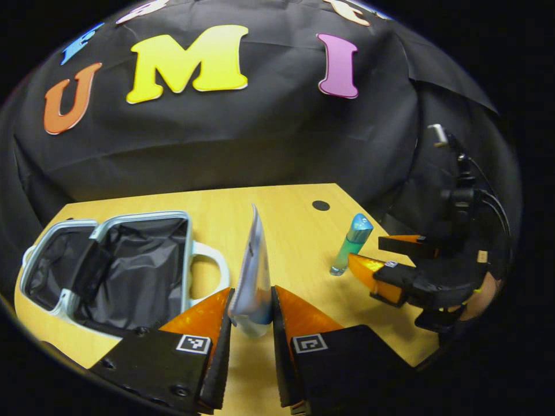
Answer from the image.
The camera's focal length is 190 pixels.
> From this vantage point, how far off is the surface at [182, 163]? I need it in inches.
Its depth is about 18.4 inches.
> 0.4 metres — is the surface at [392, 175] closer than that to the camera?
No.
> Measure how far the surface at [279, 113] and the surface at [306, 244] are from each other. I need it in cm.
It comes to 39.9 centimetres.
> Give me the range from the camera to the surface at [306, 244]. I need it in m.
The surface at [306, 244] sits about 0.391 metres away.
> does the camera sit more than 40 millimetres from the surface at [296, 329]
Yes.
